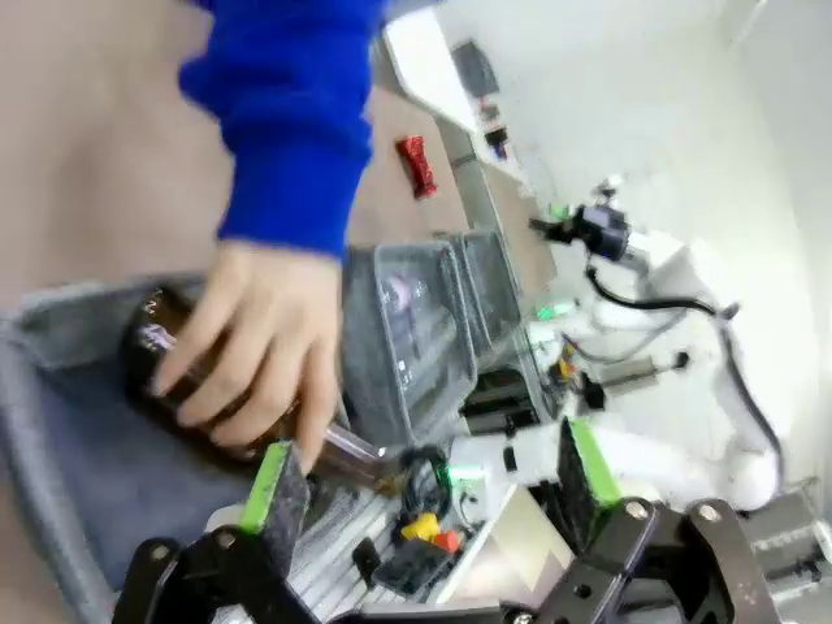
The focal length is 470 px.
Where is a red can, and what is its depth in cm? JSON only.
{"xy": [416, 167], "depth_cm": 87.5}
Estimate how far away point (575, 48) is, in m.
2.96
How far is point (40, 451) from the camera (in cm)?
21.8
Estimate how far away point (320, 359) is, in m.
0.26
